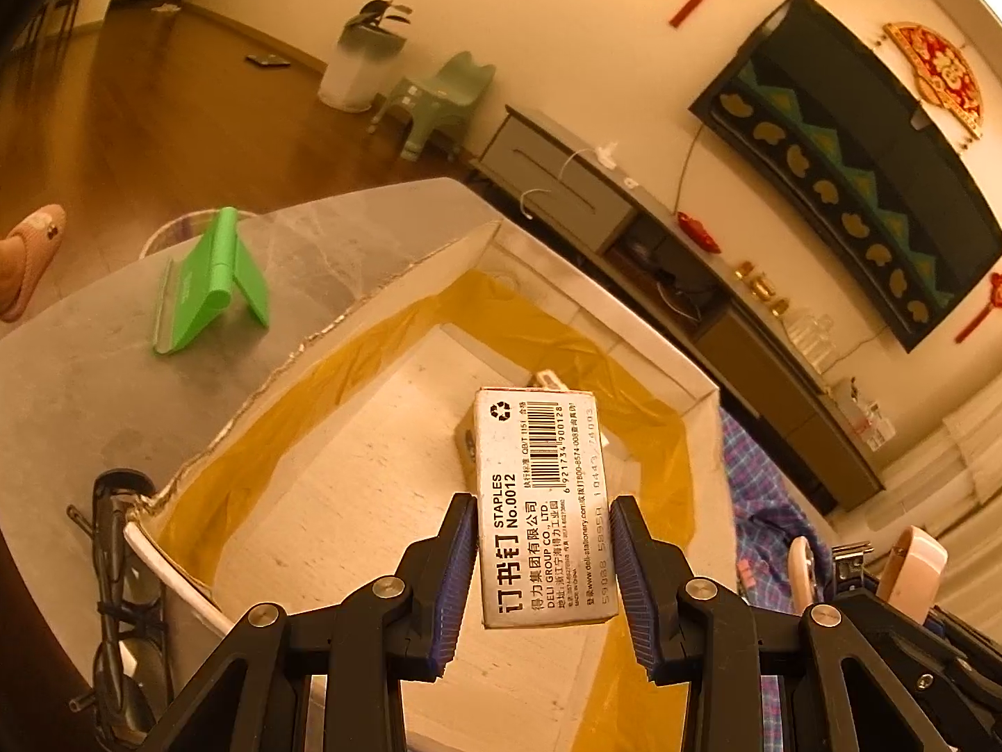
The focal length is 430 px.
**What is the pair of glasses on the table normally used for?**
Helping someone see or shielding their eyes

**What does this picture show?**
It shows a gripper with a small box between its jaws over an open carton on a table in a living room.

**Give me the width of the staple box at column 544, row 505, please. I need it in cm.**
Around 3.6 centimeters, I'd say.

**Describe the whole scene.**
Two black gripper jaws are on either side of a small printed box, above an open white carton with yellow-brown tape inside. The carton sits on a grey table with a bright green folding stand and a pair of glasses nearby. Behind it is a living room with a wooden floor, a green plastic chair, a low cabinet and a wall-mounted TV.

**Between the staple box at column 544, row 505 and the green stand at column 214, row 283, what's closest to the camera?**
The staple box is closer to the camera.

